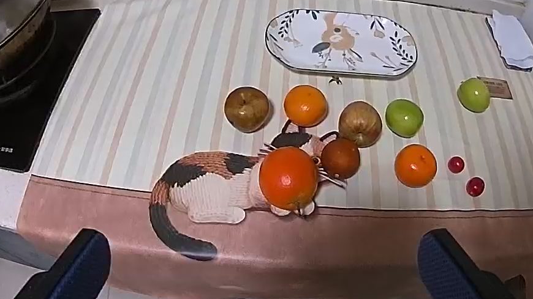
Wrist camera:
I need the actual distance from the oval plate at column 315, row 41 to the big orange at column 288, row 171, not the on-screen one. 30 centimetres.
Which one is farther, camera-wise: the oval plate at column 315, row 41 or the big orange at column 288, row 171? The oval plate.
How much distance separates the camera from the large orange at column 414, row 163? 49 centimetres.
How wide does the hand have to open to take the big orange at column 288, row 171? 8 centimetres.
